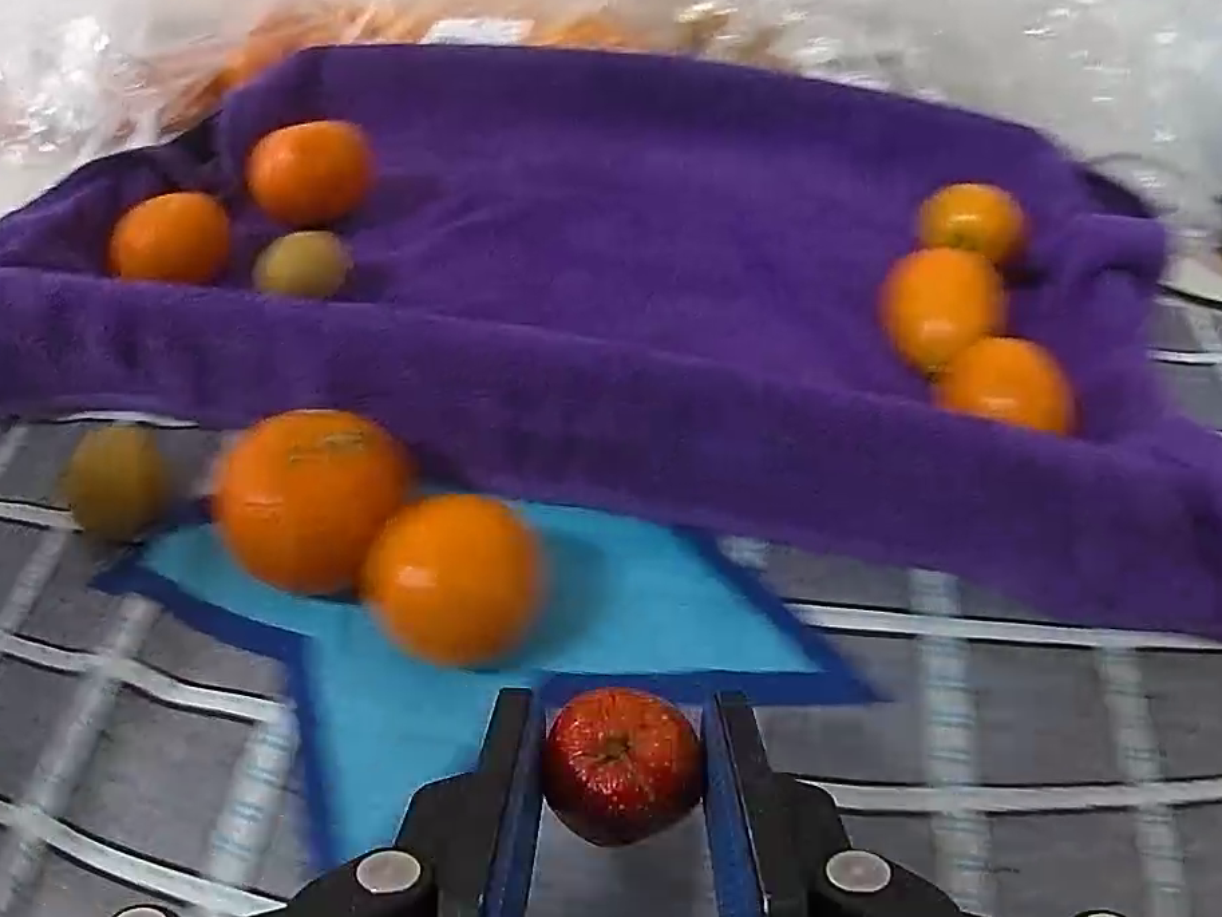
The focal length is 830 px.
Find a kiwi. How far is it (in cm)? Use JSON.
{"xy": [305, 261], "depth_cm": 21.8}
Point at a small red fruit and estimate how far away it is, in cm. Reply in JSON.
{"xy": [624, 757], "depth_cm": 10.8}
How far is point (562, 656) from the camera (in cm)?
16.1
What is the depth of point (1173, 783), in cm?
13.6
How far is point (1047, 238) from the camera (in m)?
0.231
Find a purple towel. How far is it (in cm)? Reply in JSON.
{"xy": [617, 280], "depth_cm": 24.1}
